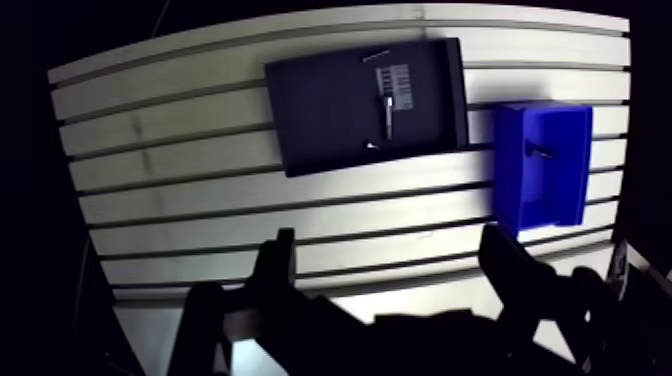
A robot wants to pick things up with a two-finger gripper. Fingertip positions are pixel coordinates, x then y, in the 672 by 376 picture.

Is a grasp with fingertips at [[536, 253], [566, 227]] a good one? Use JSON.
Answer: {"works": false, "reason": "misses"}

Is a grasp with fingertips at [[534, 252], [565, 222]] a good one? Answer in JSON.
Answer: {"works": false, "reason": "finger_hits_object"}

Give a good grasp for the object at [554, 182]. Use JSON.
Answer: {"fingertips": [[530, 165], [531, 132]]}

